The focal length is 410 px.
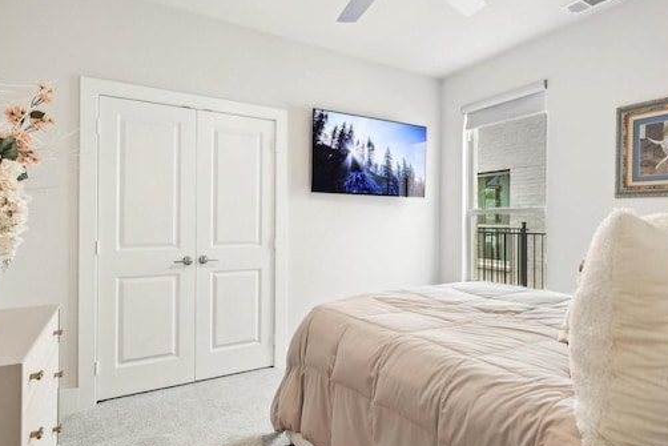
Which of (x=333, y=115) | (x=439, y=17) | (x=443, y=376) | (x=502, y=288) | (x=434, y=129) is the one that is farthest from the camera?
(x=434, y=129)

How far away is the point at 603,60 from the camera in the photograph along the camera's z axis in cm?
298

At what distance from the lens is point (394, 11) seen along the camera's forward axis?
3.05 m

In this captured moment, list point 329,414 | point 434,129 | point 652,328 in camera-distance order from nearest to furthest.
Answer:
point 652,328 < point 329,414 < point 434,129

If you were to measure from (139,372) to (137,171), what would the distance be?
143cm

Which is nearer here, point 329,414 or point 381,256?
point 329,414

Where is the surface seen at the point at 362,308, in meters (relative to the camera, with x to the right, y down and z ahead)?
(0.14, 0.42, 2.03)

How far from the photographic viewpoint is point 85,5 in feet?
9.18

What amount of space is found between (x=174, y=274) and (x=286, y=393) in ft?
4.78

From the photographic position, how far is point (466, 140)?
13.9 ft

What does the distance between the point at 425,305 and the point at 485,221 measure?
2395 mm

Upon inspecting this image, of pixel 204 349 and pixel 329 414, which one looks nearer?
pixel 329 414

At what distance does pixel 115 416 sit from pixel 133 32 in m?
2.61

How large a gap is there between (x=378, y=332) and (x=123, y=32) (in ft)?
9.04

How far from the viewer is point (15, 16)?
8.56ft

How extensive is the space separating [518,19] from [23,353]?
11.8 feet

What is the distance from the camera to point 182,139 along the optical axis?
123 inches

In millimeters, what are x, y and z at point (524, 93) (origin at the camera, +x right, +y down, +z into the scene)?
(1700, -1150, 3559)

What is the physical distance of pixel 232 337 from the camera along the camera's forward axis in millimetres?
3352

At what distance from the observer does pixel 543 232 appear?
11.8ft

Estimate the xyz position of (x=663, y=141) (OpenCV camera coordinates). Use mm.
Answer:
(2210, -546, 2665)

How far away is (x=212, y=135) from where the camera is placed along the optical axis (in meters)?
3.24

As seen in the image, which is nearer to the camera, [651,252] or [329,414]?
[651,252]
